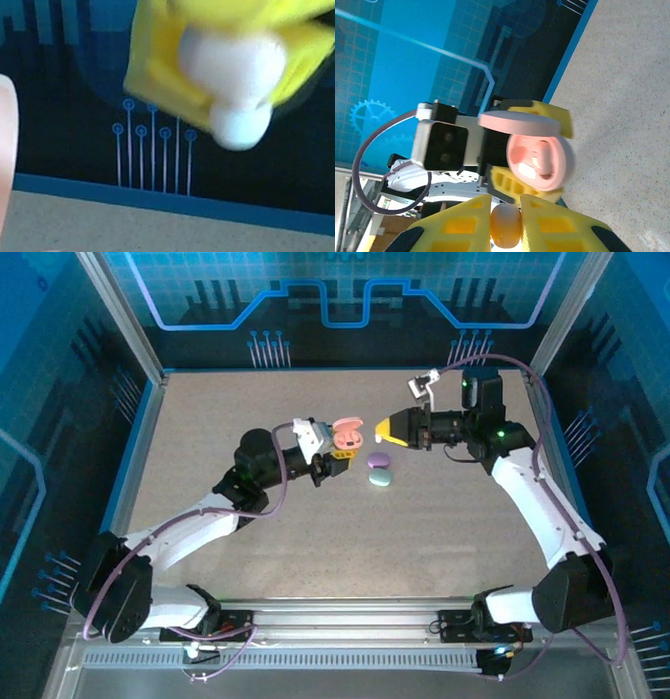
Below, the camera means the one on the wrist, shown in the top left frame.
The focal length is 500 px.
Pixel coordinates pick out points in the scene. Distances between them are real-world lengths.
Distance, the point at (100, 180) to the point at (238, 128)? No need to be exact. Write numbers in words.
Seventy centimetres.
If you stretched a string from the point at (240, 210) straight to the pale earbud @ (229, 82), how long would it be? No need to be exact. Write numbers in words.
Sixty-five centimetres.
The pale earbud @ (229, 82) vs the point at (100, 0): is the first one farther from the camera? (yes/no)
No.
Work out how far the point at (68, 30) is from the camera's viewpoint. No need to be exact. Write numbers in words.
Seventy-two centimetres.
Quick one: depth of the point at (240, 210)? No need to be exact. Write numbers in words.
Seventy-three centimetres.
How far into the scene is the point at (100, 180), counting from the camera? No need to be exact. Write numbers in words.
Eighty centimetres.
